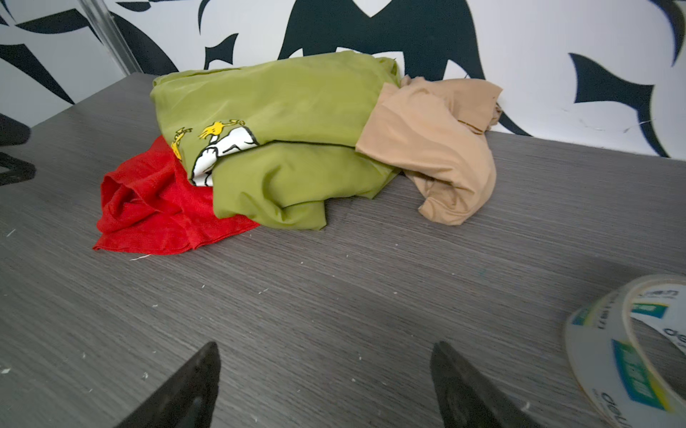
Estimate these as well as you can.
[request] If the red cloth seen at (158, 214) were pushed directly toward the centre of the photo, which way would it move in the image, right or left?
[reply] right
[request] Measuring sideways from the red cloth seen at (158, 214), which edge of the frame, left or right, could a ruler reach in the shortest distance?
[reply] left
